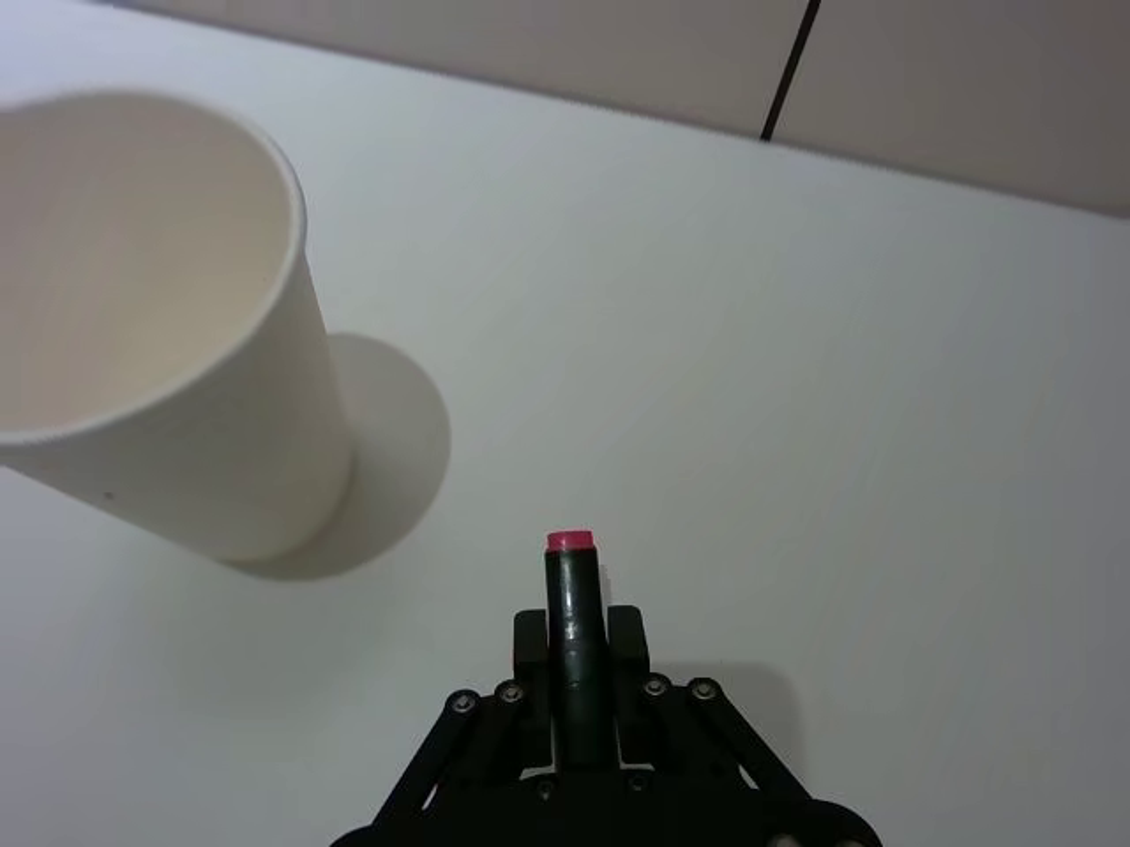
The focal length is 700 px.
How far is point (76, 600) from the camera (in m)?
0.22
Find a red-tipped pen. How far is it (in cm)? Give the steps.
Location: (565, 572)
Edges: (550, 653), (606, 649)
Apparent span = √((606 − 550)² + (653 − 649)²) = 56 px
True span ≈ 1.3 cm
Distance = focal length × true span ÷ apparent span = 700 × 1.3 ÷ 56 = 16.2 cm
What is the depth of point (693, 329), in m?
0.28
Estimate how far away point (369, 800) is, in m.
0.20
